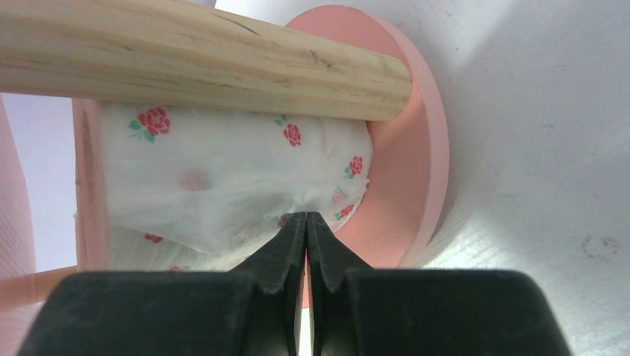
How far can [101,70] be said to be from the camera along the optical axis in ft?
0.244

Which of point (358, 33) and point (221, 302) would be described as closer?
point (221, 302)

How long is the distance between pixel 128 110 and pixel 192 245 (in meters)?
0.048

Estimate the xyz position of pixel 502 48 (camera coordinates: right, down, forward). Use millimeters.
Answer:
(82, -56, 137)

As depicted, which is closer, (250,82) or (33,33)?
(33,33)

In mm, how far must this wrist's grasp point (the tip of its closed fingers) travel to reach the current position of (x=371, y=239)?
40

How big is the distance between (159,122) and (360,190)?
0.097 m

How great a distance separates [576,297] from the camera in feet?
0.406

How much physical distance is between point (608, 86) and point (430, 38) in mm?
77

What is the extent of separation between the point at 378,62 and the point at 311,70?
3.6 centimetres

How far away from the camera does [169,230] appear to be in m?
0.103

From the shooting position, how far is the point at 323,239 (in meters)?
0.104

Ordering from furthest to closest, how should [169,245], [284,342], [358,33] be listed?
[358,33] → [169,245] → [284,342]

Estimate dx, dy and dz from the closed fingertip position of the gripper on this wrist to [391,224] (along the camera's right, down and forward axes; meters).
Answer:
(0.041, 0.004, 0.007)

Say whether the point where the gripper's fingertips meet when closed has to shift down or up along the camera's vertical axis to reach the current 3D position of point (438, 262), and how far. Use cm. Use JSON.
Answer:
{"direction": "down", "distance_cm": 2.7}

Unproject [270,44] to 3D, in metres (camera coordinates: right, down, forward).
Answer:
(-0.013, -0.040, 0.097)

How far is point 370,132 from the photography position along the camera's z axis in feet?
0.526

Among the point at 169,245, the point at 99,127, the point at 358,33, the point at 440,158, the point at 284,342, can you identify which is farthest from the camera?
the point at 358,33

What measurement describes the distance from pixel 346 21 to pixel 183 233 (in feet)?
0.438

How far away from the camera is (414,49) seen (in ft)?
0.501

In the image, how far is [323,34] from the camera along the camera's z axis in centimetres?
18.3

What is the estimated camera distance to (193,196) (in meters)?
0.105

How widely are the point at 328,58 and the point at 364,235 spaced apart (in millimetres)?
95

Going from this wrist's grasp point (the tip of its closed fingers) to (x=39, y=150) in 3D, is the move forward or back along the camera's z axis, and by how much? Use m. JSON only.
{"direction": "forward", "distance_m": 0.280}

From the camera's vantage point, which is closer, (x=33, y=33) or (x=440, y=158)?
(x=33, y=33)

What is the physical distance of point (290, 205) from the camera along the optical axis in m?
0.130

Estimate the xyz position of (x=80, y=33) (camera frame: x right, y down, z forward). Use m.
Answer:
(-0.050, -0.031, 0.069)
